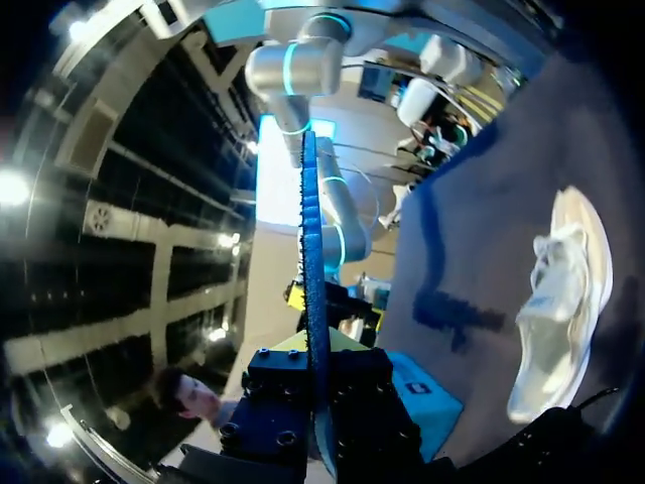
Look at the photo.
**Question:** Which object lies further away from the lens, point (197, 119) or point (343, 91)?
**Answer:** point (197, 119)

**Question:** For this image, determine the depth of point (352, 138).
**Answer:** 2.16 m

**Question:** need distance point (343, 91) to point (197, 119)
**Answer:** 3.09 m

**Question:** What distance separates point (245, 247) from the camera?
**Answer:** 6.06 m

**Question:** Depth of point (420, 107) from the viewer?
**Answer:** 0.98 m

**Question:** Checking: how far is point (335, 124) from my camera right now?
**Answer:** 1.59 m

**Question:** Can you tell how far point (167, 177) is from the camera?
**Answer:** 3.06 m

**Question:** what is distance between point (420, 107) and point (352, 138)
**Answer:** 1.27 m

